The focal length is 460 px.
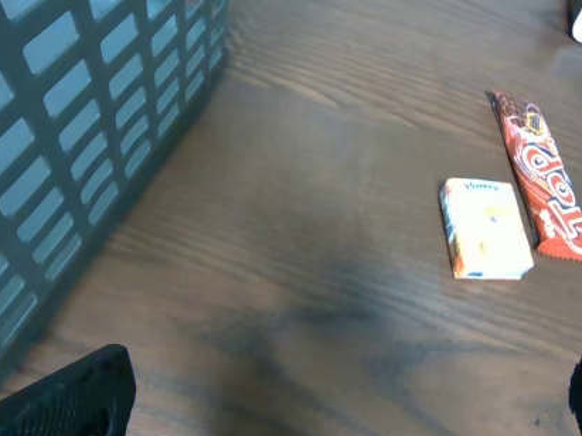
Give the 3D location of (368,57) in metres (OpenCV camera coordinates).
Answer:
(0.075, -0.154, 0.433)

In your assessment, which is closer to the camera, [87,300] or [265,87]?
[87,300]

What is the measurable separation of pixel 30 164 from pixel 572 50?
0.525 metres

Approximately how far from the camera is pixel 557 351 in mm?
298

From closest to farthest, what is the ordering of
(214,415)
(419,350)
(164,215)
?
(214,415) → (419,350) → (164,215)

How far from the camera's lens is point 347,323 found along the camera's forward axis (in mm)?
300

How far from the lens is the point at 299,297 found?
306 millimetres

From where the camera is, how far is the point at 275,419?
269mm

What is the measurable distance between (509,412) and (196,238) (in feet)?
0.767

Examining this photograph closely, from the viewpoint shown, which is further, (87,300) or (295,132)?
(295,132)

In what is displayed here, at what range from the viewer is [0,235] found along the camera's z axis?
201 millimetres

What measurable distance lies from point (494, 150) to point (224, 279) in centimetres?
25.5

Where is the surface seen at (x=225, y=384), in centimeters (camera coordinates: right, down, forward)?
(-3.7, 9.7, 27.7)

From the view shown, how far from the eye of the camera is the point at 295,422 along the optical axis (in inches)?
10.58

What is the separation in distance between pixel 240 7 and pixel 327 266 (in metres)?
0.284

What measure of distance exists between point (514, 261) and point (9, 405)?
0.309 meters

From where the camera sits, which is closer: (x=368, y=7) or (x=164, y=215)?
(x=164, y=215)

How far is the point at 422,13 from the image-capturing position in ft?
1.567

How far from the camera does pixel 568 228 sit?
1.081 feet

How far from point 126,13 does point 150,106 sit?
7.2 centimetres

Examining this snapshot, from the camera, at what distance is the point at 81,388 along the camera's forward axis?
8.6cm

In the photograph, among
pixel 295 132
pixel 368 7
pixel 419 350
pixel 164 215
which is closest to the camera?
pixel 419 350

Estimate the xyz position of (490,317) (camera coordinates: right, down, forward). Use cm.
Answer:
(14.0, 7.0, 30.8)
